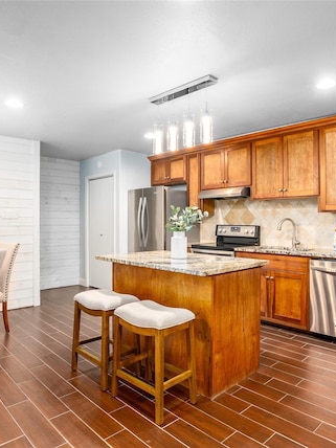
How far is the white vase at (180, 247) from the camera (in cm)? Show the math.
Edges: (178, 231), (179, 259)
True size ≈ 23.3 cm
Size in the image = √((179 − 178)² + (259 − 231)²) = 28 px
Focal length ≈ 320 px
Distance = focal length × true size / size in the image = 320 × 23.3 / 28 = 266.3 cm
